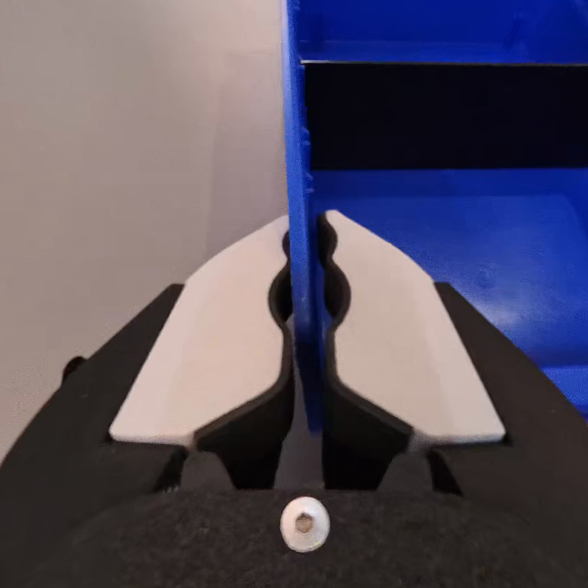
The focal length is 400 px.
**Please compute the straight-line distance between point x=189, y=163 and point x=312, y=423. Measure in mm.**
Just about 179 mm.

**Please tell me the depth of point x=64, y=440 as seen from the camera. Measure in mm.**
About 67 mm from the camera.

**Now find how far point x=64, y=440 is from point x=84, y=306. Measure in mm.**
~156 mm

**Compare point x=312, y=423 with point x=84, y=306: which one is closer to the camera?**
Point x=312, y=423 is closest.

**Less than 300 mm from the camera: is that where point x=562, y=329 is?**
Yes

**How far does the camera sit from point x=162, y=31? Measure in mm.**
Approximately 294 mm.

